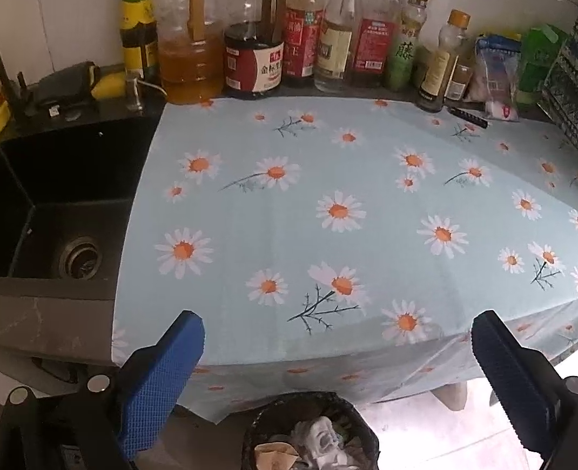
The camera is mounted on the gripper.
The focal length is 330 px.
How much distance lies between the small black trash bin at 253,445 and the spot at 502,311, point to point?
47.3 cm
Can you estimate how far the daisy tablecloth at 339,213 is from the spot at 118,197?
48.3 cm
For this image, is the daisy tablecloth at 339,213 less than 20 cm away from the camera? Yes or no?
No
